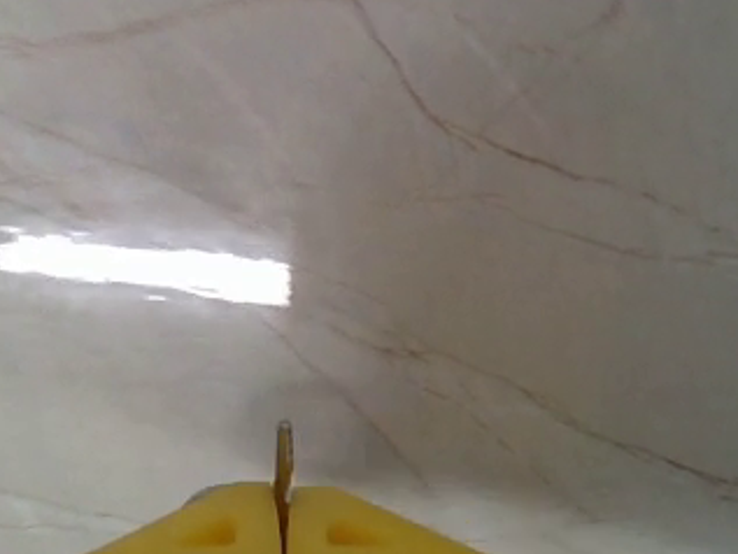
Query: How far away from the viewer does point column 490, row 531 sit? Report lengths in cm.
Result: about 10.8 cm
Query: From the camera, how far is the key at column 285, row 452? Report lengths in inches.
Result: about 4.2 in
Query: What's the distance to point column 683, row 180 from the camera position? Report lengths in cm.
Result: about 8.7 cm
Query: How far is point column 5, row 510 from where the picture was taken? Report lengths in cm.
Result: about 12.3 cm
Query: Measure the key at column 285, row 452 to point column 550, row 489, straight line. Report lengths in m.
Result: about 0.029 m
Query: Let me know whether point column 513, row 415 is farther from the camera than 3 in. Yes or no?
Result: yes
